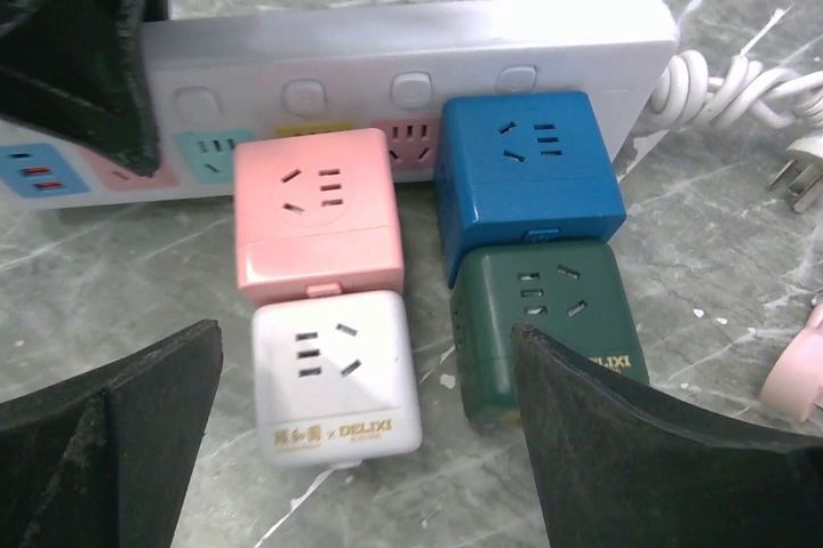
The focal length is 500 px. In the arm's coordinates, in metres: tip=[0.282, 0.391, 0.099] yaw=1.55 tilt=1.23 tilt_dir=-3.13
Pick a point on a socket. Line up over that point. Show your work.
Socket: pixel (546, 285)
Going straight down, the gripper lands at: (371, 350)
Offset right in the picture ~ 0.062 m
Offset up in the picture ~ 0.021 m
Picture right, in the arm's axes = (cos(yaw), sin(yaw)) = (cos(1.55), sin(1.55)) = (0.021, 1.000)
Picture up, in the arm's axes = (-sin(yaw), cos(yaw)) = (-1.000, 0.021)
Move = offset right * picture right + offset up * picture up = 0.062 * (0.021, 1.000) + 0.021 * (-1.000, 0.021) = (-0.020, 0.062) m
New position = tip + move = (0.282, 0.391) + (-0.020, 0.062) = (0.262, 0.453) m
Length of the move = sqrt((-0.020)**2 + 0.062**2) = 0.065 m
Lined up before moving (within 0.02 m)? 0.065 >= 0.02, so no
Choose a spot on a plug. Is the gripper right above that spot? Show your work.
Plug: pixel (338, 411)
Going straight down, the gripper lands at: (371, 350)
Offset right in the picture ~ -0.011 m
Offset up in the picture ~ -0.020 m
Picture right, in the arm's axes = (cos(yaw), sin(yaw)) = (cos(1.55), sin(1.55)) = (0.021, 1.000)
Picture up, in the arm's axes = (-sin(yaw), cos(yaw)) = (-1.000, 0.021)
Move = offset right * picture right + offset up * picture up = -0.011 * (0.021, 1.000) + (-0.020) * (-1.000, 0.021) = (0.020, -0.011) m
New position = tip + move = (0.282, 0.391) + (0.020, -0.011) = (0.302, 0.380) m
Length of the move = sqrt(0.020**2 + (-0.011)**2) = 0.023 m
Lined up (within 0.02 m)? 0.023 >= 0.02, so no
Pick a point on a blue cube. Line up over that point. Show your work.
Blue cube: pixel (526, 187)
Going straight down, the gripper lands at: (371, 350)
Offset right in the picture ~ 0.056 m
Offset up in the picture ~ 0.056 m
Picture right, in the arm's axes = (cos(yaw), sin(yaw)) = (cos(1.55), sin(1.55)) = (0.021, 1.000)
Picture up, in the arm's axes = (-sin(yaw), cos(yaw)) = (-1.000, 0.021)
Move = offset right * picture right + offset up * picture up = 0.056 * (0.021, 1.000) + 0.056 * (-1.000, 0.021) = (-0.055, 0.057) m
New position = tip + move = (0.282, 0.391) + (-0.055, 0.057) = (0.227, 0.448) m
Length of the move = sqrt((-0.055)**2 + 0.057**2) = 0.079 m
Lined up before moving (within 0.02 m)? 0.079 >= 0.02, so no
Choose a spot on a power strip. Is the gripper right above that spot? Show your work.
Power strip: pixel (274, 74)
Going straight down, the gripper lands at: (371, 350)
Offset right in the picture ~ -0.035 m
Offset up in the picture ~ 0.097 m
Picture right, in the arm's axes = (cos(yaw), sin(yaw)) = (cos(1.55), sin(1.55)) = (0.021, 1.000)
Picture up, in the arm's axes = (-sin(yaw), cos(yaw)) = (-1.000, 0.021)
Move = offset right * picture right + offset up * picture up = -0.035 * (0.021, 1.000) + 0.097 * (-1.000, 0.021) = (-0.098, -0.033) m
New position = tip + move = (0.282, 0.391) + (-0.098, -0.033) = (0.184, 0.358) m
Length of the move = sqrt((-0.098)**2 + (-0.033)**2) = 0.103 m
Lined up (within 0.02 m)? 0.103 >= 0.02, so no
